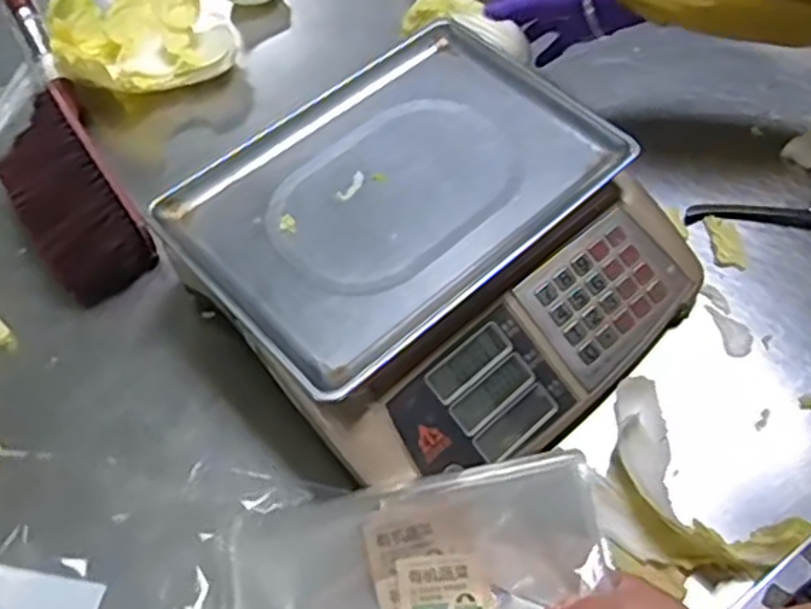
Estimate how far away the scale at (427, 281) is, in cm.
68.4
